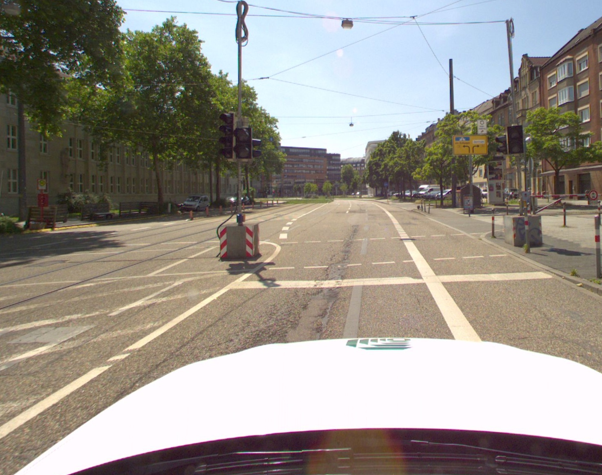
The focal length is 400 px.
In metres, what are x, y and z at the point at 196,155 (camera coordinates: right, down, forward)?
(-11.02, -9.11, 45.92)

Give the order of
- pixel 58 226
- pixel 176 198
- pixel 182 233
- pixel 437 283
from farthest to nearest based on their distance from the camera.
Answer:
pixel 176 198, pixel 58 226, pixel 182 233, pixel 437 283

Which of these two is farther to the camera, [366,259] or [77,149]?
[77,149]

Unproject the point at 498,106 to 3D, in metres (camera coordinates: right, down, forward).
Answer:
(32.75, -21.08, 58.70)

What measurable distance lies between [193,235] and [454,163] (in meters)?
18.6

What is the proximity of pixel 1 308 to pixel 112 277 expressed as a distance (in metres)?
2.06

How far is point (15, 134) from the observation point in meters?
36.4

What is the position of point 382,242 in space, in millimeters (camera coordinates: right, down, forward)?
(2522, 144, 11779)

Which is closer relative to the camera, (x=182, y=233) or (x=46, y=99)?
(x=182, y=233)

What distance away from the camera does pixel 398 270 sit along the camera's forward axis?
24.9 feet

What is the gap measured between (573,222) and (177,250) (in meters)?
15.0

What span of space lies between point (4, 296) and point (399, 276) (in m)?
6.44

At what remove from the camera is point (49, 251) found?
1358 centimetres

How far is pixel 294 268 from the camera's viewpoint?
836 cm

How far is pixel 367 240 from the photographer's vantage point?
1225 cm

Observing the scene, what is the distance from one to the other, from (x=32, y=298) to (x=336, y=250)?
6145mm

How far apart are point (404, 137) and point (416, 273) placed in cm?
6119

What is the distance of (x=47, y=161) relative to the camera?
39.7 metres

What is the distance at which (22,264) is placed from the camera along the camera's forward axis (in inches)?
446

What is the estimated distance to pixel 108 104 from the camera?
108 feet

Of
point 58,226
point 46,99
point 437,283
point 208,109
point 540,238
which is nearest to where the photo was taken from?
point 437,283

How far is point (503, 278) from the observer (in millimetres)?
6386

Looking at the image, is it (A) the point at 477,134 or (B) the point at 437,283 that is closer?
(B) the point at 437,283
